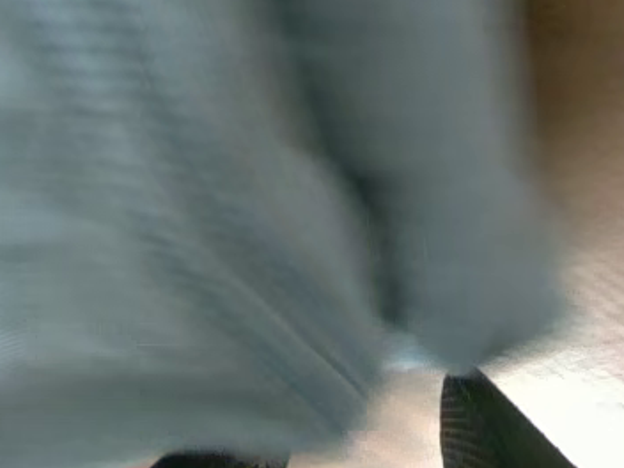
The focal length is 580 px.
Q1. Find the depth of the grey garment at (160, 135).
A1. 0.102 m.

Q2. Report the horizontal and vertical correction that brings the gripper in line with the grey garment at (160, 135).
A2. Left by 0.036 m, up by 0.036 m.

